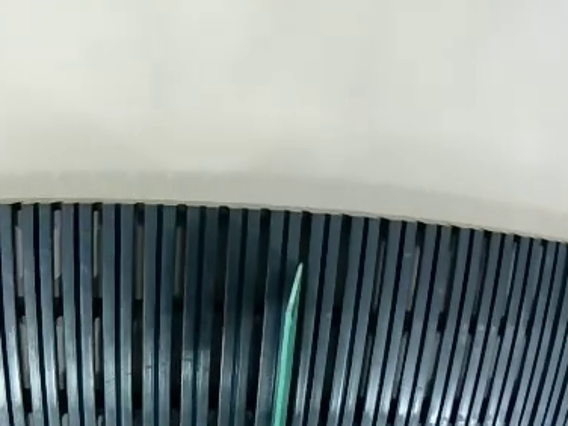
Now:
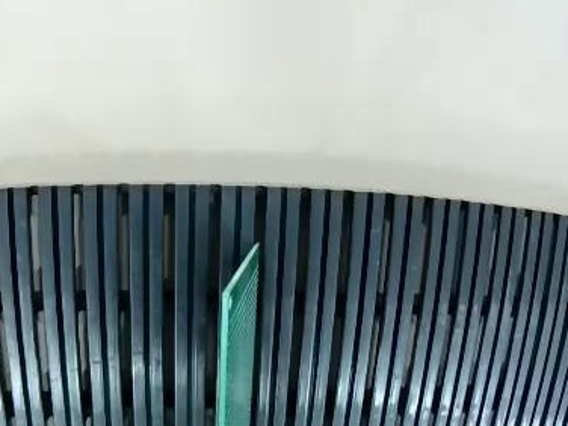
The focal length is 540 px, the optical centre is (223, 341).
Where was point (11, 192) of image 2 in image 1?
[77, 206]
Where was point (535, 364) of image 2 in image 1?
[545, 381]
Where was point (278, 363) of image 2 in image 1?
[314, 372]
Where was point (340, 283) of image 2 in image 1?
[373, 301]
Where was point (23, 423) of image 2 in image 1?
[76, 421]
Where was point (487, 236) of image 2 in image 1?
[506, 262]
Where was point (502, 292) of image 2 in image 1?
[517, 313]
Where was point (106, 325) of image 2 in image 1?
[160, 332]
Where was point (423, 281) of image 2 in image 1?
[447, 302]
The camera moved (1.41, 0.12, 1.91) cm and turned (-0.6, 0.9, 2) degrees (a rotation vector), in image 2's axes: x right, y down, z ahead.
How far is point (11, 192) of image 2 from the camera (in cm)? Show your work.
Same point in image 1: (77, 206)
Lens distortion: too large to triangulate
Depth ≈ 17.7 cm
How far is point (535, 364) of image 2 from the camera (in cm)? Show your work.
Same point in image 1: (545, 381)
Lens distortion: too large to triangulate
Depth ≈ 21.5 cm
